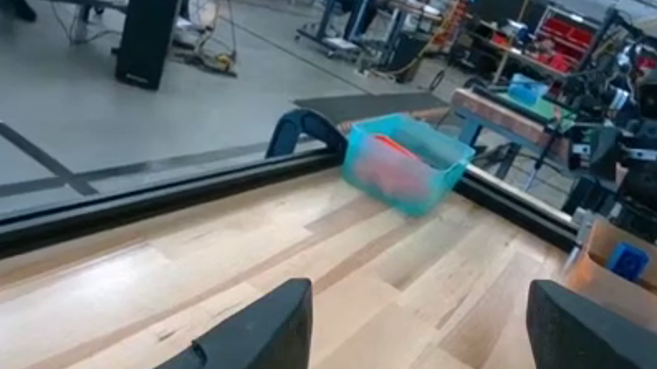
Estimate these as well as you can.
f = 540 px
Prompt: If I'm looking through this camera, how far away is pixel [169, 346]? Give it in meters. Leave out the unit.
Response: 0.320

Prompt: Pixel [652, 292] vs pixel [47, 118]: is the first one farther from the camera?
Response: no

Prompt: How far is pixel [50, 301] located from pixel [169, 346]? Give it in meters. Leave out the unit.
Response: 0.073

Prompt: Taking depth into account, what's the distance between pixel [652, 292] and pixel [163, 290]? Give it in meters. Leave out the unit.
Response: 0.543

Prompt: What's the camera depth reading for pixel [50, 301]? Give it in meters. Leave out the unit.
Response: 0.323

